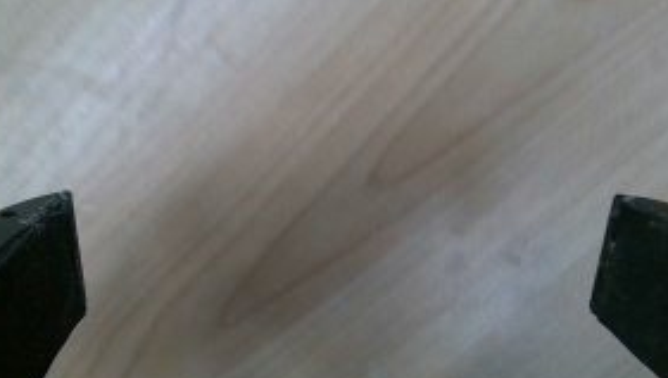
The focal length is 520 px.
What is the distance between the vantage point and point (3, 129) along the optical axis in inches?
4.39

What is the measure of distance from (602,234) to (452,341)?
1.69 inches

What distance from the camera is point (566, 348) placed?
132mm

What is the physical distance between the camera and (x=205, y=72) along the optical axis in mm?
113

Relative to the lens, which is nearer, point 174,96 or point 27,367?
point 27,367

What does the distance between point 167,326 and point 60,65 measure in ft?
0.218

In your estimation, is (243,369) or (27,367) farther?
(243,369)

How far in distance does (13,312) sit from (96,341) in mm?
65

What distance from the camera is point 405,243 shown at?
0.124 metres

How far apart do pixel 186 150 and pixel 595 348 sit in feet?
0.362

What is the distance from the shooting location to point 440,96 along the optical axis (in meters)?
0.117

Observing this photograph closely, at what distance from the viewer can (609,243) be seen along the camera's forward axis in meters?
0.091

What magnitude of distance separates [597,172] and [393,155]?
0.152 ft

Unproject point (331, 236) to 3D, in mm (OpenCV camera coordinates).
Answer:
(-1, 11, 122)

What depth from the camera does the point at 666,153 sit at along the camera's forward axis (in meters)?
0.123

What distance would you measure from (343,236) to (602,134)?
6.2 centimetres

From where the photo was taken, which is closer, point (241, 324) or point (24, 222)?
point (24, 222)

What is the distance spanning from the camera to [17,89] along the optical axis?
0.110 meters

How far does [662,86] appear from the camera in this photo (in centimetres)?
12.0

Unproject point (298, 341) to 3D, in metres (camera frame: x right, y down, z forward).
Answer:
(-0.009, 0.038, 0.127)

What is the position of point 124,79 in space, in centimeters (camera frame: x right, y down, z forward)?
(-4.7, -2.4, 11.1)
